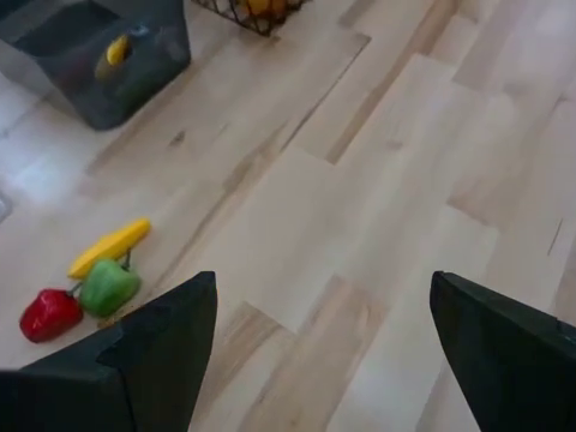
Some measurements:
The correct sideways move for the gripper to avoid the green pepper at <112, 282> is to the right.
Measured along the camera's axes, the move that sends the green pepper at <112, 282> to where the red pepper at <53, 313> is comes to 35 mm left, 19 mm down and 5 mm back.
